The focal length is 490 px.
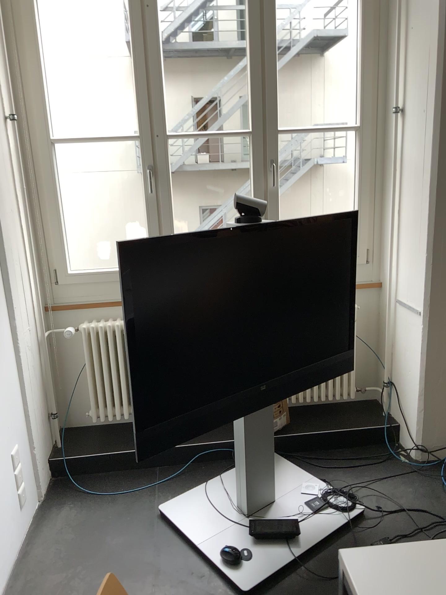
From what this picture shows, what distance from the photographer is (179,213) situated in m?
2.85

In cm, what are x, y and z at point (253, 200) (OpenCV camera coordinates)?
(13, -39, 212)

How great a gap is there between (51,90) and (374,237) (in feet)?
6.57

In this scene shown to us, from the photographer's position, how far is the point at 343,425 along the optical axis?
2.96 metres

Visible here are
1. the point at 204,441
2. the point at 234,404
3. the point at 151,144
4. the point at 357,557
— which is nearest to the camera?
the point at 357,557

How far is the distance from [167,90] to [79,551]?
2331 millimetres

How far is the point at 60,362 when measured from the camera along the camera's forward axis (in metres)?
2.95

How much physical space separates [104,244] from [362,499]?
6.34ft

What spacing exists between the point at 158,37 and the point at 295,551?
8.42 feet

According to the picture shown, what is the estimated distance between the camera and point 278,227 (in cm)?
215

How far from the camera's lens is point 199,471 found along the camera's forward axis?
269 cm

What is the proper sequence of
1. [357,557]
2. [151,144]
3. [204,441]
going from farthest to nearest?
[204,441] > [151,144] > [357,557]

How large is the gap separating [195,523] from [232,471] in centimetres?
44

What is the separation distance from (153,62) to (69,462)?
224cm

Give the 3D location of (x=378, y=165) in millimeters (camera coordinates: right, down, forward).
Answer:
(912, -733, 2879)

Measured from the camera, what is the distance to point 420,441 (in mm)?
2701

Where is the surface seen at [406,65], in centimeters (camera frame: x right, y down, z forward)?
(91, -111, 243)

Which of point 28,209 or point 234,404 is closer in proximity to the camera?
point 234,404

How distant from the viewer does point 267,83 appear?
8.92 ft

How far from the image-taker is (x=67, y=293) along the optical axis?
2.88 metres

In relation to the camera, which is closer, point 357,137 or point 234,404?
point 234,404

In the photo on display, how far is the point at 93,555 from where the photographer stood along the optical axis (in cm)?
216

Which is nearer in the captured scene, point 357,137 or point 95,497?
point 95,497
